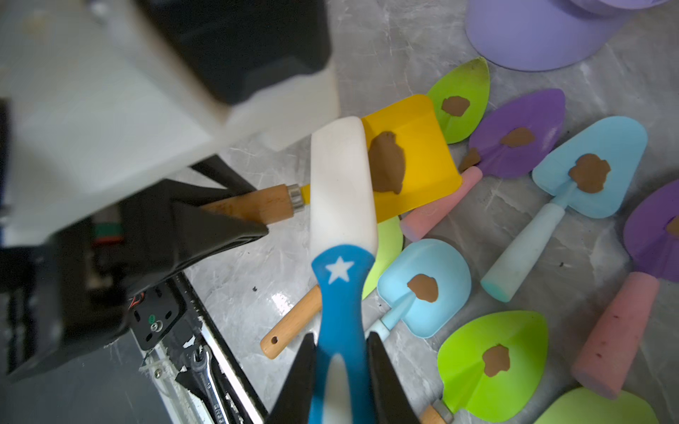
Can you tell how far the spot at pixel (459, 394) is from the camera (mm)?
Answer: ~214 mm
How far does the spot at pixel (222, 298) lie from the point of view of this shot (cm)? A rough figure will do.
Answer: ~30 cm
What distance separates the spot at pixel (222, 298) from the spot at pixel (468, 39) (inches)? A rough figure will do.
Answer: ~18 in
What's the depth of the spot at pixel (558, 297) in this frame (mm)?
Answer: ~220 mm
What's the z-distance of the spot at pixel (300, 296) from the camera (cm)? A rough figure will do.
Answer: ~28 cm
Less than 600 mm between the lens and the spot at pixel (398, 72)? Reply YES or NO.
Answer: YES
